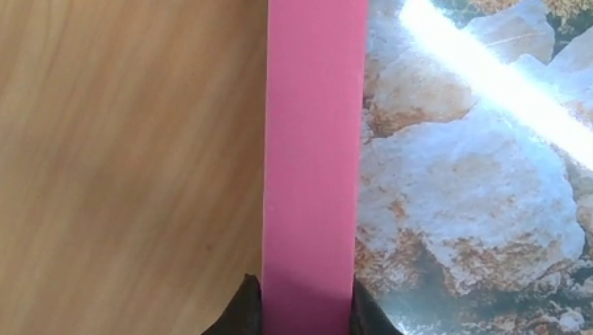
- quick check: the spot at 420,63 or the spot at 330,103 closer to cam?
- The spot at 330,103
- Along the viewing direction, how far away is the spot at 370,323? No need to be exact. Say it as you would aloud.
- Eleven centimetres
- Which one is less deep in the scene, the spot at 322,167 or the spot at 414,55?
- The spot at 322,167
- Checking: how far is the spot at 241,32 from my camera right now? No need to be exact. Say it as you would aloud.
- Fifteen centimetres
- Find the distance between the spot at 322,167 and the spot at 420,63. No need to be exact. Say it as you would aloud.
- Five centimetres
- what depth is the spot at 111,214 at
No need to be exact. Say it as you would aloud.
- Fifteen centimetres
